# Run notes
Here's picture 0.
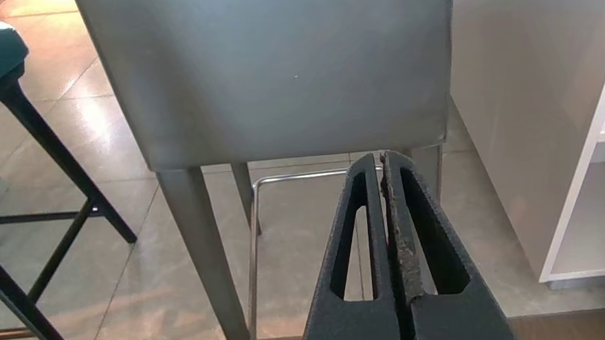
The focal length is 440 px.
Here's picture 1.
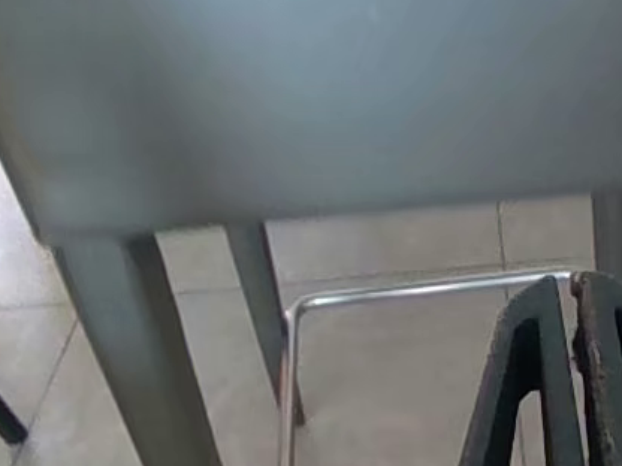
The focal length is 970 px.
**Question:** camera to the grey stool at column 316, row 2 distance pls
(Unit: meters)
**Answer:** ~0.47 meters

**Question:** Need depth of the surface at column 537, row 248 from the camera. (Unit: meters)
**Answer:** ~1.37 meters

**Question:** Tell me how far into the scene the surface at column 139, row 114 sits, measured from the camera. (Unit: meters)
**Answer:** ~0.51 meters

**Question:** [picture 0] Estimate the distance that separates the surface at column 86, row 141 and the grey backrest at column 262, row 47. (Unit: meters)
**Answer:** ~1.42 meters

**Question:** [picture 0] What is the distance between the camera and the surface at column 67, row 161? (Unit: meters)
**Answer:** ~1.04 meters

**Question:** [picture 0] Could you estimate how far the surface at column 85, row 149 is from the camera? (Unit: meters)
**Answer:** ~1.65 meters

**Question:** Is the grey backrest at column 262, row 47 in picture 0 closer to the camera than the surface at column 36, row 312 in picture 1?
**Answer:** yes

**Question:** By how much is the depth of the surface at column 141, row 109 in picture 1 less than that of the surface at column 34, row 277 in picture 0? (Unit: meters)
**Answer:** 0.69 meters

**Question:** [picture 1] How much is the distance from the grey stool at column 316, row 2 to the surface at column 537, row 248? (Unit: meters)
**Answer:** ~0.97 meters

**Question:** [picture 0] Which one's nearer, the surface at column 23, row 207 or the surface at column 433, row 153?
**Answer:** the surface at column 433, row 153

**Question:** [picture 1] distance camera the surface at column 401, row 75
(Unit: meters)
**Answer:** ~0.48 meters

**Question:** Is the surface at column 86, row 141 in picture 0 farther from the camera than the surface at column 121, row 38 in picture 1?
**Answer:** yes

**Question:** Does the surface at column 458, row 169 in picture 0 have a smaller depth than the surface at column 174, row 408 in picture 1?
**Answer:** no

